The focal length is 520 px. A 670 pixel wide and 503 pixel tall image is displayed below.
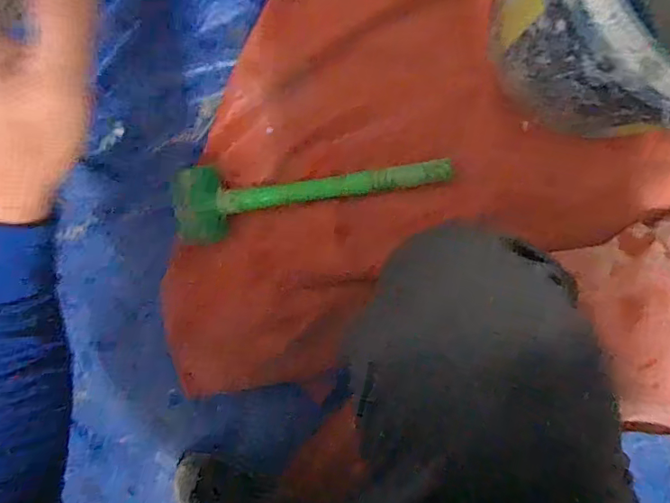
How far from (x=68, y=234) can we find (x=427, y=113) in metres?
0.49

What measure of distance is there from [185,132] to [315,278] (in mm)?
261

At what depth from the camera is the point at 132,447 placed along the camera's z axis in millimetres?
720

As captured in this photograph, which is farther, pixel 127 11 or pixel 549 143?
pixel 549 143

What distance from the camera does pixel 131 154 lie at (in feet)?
2.23

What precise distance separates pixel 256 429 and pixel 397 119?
45.1cm

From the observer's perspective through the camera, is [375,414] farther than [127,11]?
Yes

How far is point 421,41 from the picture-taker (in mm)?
655

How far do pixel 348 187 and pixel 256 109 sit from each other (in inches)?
5.91

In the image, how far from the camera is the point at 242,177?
66.7 centimetres

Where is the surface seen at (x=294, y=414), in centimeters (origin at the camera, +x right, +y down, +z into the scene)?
(-5.4, 21.8, 69.5)

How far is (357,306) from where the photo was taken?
693mm

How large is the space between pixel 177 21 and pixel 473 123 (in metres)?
0.39

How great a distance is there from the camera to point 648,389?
573mm

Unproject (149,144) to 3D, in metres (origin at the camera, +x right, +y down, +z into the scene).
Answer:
(-0.245, -0.141, 0.688)

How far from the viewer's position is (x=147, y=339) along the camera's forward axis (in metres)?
0.72

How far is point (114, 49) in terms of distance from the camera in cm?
61.1

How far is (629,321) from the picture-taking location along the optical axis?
0.54 metres

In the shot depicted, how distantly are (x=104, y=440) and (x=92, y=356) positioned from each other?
11.6 centimetres

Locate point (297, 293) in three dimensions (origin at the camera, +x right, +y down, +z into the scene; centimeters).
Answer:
(-5.0, 5.6, 69.0)
